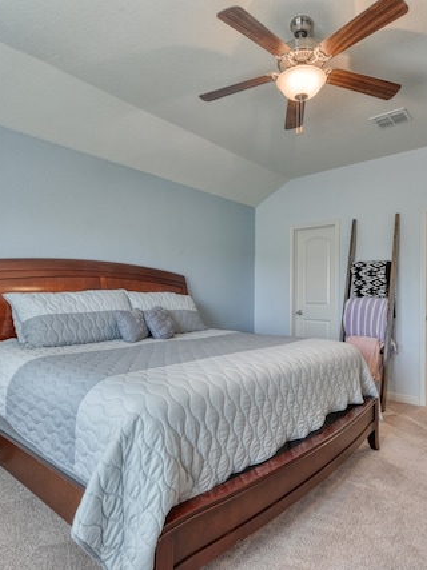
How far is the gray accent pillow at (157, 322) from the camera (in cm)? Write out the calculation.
Opposite edges: (153, 307), (168, 339)
Actual span ≈ 28.4 cm
Apparent span = √((168 - 153)² + (339 - 307)²) = 35 px
Focal length ≈ 370 px
Distance = focal length × actual span / apparent span = 370 × 28.4 / 35 = 300.2 cm
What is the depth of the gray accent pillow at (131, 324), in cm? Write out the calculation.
Opposite edges: (116, 326), (147, 326)
Actual span ≈ 22.8 cm
Apparent span = 147 - 116 = 31 px
Distance = focal length × actual span / apparent span = 370 × 22.8 / 31 = 272.1 cm
